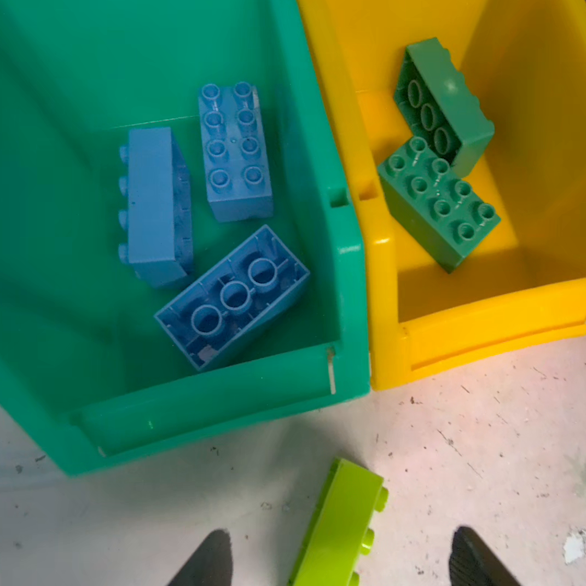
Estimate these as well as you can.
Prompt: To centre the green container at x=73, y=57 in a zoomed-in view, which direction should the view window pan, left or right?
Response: left

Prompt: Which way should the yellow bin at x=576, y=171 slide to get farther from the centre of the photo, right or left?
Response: right

